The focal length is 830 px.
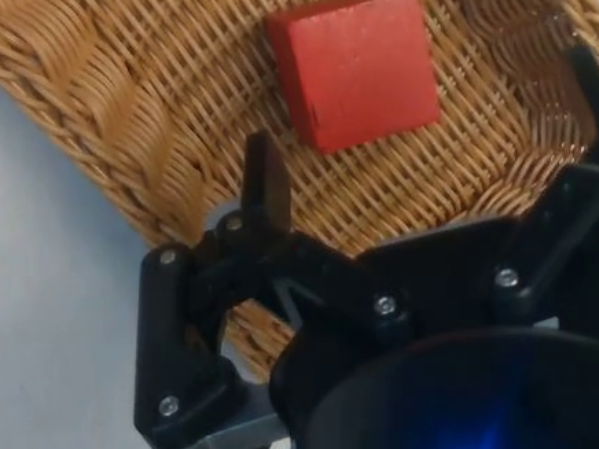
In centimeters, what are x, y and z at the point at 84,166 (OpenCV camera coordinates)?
(-7.6, -2.0, 29.6)

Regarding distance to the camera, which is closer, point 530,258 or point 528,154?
point 530,258

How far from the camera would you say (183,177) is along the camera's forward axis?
1.099 feet

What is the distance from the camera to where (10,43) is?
0.28 meters

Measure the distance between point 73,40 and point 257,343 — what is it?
13.4 cm

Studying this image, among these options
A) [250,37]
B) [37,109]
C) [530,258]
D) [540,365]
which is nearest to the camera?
[540,365]

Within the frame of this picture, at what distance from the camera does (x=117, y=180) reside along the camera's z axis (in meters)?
0.30

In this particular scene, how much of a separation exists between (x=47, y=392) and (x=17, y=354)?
22 millimetres

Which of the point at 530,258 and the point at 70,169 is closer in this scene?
the point at 530,258

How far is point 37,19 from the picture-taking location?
0.30 metres

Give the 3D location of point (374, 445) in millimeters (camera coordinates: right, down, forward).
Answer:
(10, 30, 113)

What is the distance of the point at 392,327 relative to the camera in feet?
0.44

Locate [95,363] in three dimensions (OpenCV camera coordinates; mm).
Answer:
(-93, 63, 383)

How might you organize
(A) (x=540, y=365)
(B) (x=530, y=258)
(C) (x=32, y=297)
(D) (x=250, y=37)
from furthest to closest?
(C) (x=32, y=297) > (D) (x=250, y=37) > (B) (x=530, y=258) > (A) (x=540, y=365)

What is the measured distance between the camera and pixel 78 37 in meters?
0.32

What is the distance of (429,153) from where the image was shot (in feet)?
1.22

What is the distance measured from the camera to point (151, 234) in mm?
306

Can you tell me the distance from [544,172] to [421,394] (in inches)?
10.65

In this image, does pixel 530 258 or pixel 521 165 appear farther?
pixel 521 165

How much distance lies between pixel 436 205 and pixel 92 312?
6.37 inches

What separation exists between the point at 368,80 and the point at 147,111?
0.298 feet

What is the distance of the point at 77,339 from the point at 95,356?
11 mm

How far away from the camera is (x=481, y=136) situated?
375 mm
